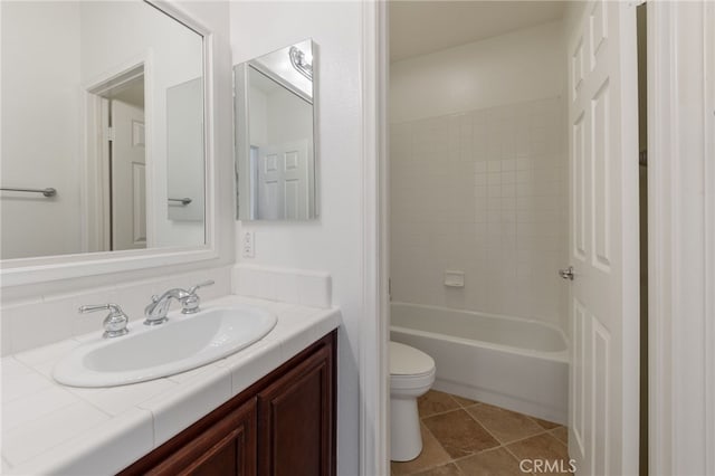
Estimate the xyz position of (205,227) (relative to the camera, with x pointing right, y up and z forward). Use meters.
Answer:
(-0.62, 0.04, 1.22)

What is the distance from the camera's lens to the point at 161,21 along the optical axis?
3.54 ft

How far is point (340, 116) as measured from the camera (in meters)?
1.10

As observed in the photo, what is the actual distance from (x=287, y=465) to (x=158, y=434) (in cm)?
47

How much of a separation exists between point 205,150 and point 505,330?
7.61 feet

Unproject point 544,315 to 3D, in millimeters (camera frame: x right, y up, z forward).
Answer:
(1357, -563, 2180)

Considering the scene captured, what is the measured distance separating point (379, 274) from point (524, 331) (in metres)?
1.75

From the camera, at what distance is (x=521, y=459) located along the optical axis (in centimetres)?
146

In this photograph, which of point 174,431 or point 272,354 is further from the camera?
point 272,354

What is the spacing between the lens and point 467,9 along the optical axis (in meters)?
2.00

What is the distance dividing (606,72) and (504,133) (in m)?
1.48

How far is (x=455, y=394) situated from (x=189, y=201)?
1.94 metres

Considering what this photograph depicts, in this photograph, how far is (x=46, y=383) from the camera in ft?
1.94

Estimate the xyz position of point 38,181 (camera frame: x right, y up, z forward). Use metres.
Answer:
(-0.87, 0.15, 0.82)

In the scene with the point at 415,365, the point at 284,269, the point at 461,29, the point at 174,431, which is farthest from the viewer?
the point at 461,29

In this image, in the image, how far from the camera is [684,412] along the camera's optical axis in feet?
2.18

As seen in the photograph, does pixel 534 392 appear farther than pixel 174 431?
Yes

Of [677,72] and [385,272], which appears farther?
[385,272]

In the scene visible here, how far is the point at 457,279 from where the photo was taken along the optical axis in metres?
2.50

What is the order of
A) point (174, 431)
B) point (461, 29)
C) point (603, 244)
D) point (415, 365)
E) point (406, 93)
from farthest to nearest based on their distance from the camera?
point (406, 93) → point (461, 29) → point (415, 365) → point (603, 244) → point (174, 431)

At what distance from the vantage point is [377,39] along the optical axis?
1.04m

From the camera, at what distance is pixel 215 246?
1.24 meters

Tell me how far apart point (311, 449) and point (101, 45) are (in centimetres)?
142
